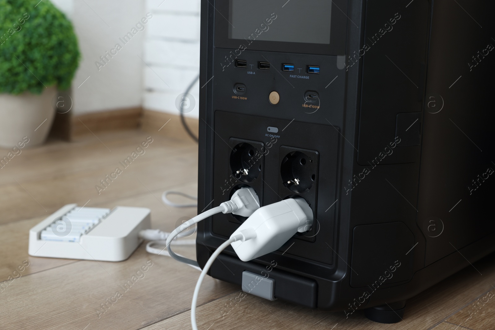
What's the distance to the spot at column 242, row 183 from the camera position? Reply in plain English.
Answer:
It's 31.9 inches away.
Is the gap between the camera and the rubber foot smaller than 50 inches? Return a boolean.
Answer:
true
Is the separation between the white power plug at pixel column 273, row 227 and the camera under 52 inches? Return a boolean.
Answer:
true
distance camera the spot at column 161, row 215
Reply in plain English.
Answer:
The spot at column 161, row 215 sits about 43.9 inches away.
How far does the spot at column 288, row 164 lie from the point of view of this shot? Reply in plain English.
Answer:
Approximately 31.0 inches.
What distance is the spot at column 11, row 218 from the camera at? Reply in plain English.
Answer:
Its depth is about 42.3 inches.
